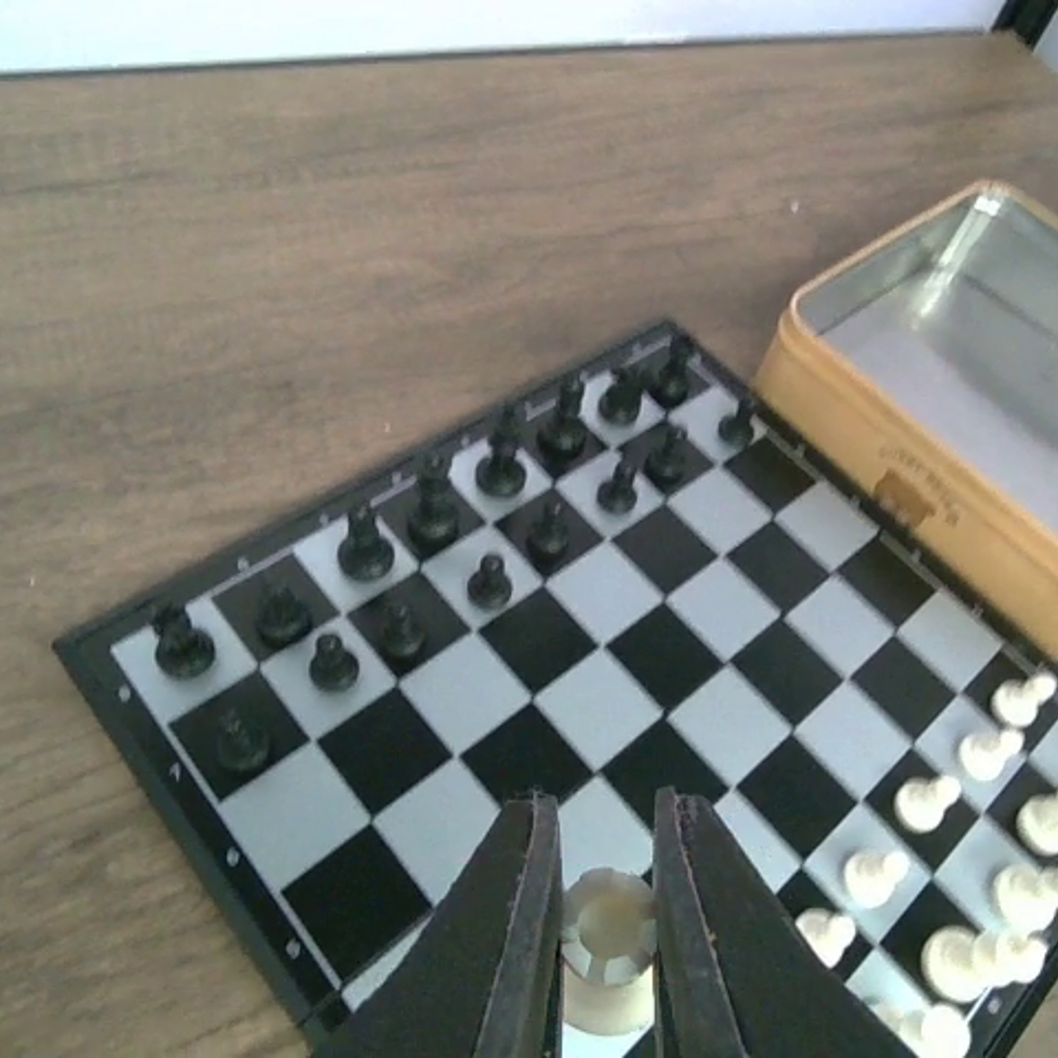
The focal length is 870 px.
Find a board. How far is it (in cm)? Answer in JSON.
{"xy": [743, 640], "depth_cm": 31.5}
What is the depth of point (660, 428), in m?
0.363
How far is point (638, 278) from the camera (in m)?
0.438
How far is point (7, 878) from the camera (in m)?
0.247
